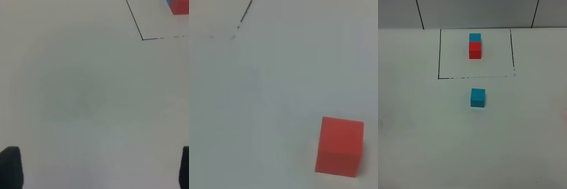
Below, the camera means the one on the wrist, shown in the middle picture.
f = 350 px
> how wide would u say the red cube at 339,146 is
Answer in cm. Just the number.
4.3
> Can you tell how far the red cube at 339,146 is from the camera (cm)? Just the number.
34.7
